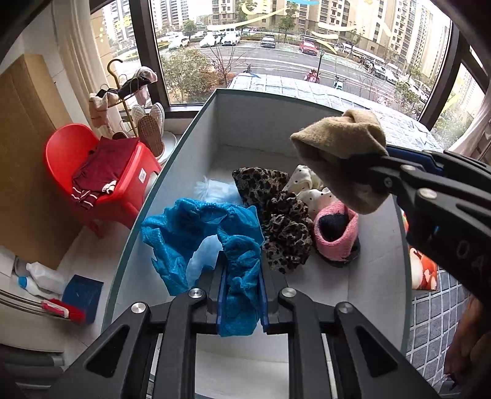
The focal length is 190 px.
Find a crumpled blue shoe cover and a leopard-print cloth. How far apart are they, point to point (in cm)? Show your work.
Crumpled blue shoe cover: at (240, 251), depth: about 9.6 cm
Leopard-print cloth: at (280, 221), depth: about 16.9 cm
Difference in the image plane: about 3.8 cm
Depth difference = 16.9 - 9.6 = 7.3 cm
Straight-line distance = sqrt(difference in the image plane^2 + depth difference^2) = sqrt(3.8^2 + 7.3^2) = 8.2 cm
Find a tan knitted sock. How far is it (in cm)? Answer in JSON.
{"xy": [340, 153], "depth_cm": 9.0}
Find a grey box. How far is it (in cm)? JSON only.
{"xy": [199, 129], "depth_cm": 17.9}
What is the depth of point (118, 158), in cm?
61.6
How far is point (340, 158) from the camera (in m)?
0.09
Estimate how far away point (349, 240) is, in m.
0.15
